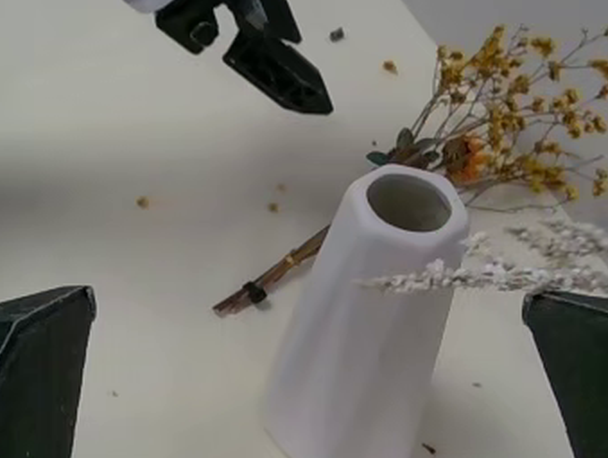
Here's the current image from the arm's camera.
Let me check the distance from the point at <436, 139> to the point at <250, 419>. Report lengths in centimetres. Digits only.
22.9
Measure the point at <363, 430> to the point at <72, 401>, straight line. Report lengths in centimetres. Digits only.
22.1
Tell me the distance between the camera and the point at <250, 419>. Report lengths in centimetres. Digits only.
34.2
